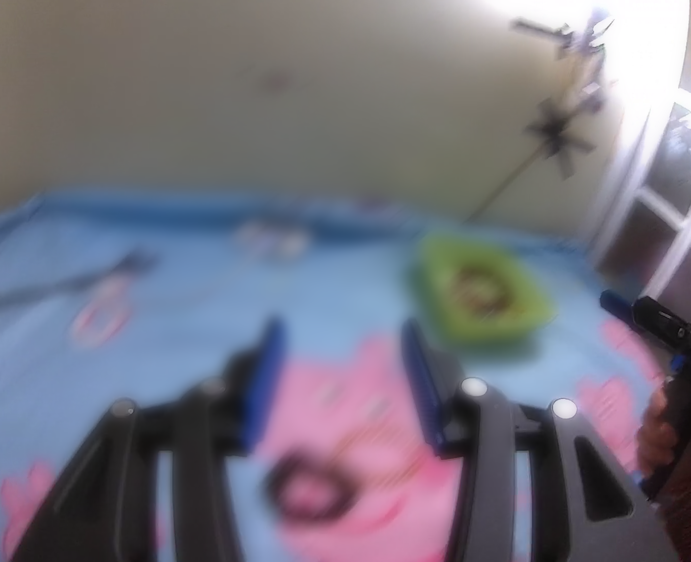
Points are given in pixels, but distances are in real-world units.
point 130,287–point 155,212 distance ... 0.127 metres.
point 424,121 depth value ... 0.396 metres.
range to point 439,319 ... 0.373 metres.
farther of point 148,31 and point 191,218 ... Point 191,218.
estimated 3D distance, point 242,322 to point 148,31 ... 0.358 metres.
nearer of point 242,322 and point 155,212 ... Point 242,322.
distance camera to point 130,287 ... 0.291 metres.
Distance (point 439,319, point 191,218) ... 0.346 metres.
